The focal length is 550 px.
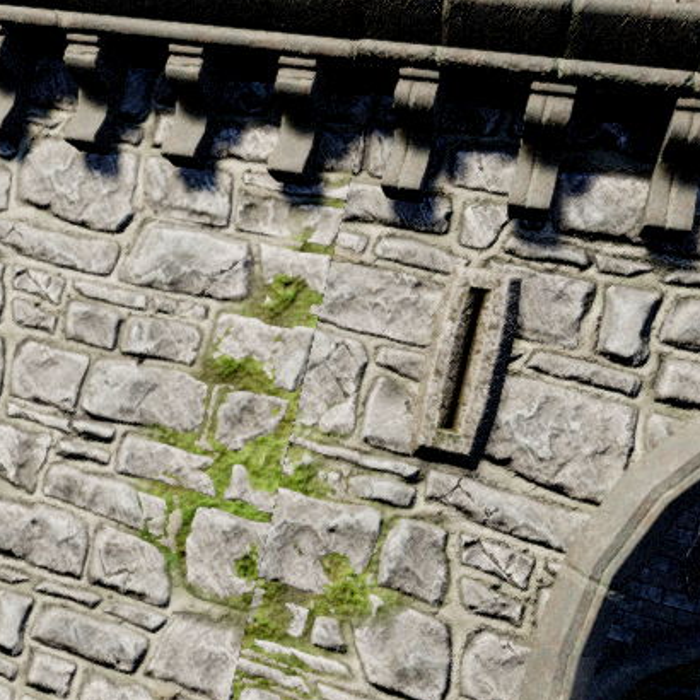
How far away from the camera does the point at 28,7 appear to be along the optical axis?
5.61 metres

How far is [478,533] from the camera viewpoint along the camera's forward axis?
4000mm

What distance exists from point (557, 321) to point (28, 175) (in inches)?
201

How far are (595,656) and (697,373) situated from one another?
2.19 metres

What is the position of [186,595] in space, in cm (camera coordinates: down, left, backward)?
(213, 139, -462)

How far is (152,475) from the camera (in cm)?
490

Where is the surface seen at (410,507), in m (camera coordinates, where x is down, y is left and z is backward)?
(1.27, -0.49, -4.18)

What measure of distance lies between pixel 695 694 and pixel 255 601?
12.3 meters

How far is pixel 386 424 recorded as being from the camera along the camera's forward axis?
436 centimetres

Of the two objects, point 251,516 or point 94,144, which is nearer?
point 251,516

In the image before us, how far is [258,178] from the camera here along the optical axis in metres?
5.10

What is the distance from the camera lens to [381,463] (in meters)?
4.31

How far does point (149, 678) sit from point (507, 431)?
12.3 ft

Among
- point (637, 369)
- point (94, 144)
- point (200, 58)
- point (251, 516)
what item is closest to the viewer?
point (637, 369)

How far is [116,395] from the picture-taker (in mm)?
5134

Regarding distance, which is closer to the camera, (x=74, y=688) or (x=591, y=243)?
(x=591, y=243)

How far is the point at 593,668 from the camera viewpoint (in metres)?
3.51

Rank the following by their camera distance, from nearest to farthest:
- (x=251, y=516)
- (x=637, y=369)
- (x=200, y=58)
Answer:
(x=637, y=369), (x=251, y=516), (x=200, y=58)

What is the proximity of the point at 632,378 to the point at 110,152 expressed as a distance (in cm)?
500

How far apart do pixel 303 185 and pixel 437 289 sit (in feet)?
4.91

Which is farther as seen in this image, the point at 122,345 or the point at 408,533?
the point at 122,345

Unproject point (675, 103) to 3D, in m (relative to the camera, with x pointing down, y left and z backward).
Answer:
(-1.70, -2.29, -3.87)

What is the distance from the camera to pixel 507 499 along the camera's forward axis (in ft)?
13.1
